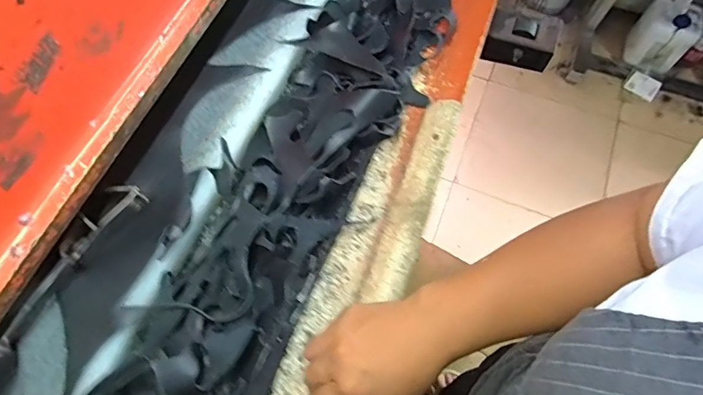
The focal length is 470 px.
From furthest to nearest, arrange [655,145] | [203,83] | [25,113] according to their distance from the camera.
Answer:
[655,145] → [203,83] → [25,113]

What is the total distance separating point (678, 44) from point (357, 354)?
199.5 cm

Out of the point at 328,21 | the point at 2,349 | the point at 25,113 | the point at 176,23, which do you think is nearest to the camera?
the point at 25,113

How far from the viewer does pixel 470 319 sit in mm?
361

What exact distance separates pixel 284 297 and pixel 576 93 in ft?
5.752

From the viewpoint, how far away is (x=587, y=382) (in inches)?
9.88

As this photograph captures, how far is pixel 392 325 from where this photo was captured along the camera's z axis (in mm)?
373

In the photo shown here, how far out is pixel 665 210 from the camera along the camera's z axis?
0.328 meters

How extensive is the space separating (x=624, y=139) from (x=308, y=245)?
169.6cm

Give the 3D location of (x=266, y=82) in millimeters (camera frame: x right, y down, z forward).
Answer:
(-106, -142, 559)

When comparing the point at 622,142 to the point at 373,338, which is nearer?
the point at 373,338

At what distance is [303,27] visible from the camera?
590mm

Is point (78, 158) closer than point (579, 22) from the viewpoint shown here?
Yes

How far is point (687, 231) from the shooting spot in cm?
30.5

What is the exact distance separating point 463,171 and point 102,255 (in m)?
1.393

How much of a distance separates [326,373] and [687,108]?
198.6cm

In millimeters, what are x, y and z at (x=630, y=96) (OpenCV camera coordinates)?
(1056, -391, 1842)

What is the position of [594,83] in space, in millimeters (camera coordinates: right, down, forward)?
(942, -451, 1874)

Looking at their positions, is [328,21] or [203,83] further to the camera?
[328,21]

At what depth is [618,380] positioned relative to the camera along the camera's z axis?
238mm

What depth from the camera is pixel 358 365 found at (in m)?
0.358

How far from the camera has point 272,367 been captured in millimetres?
444

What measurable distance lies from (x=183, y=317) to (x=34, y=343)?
13.4 cm
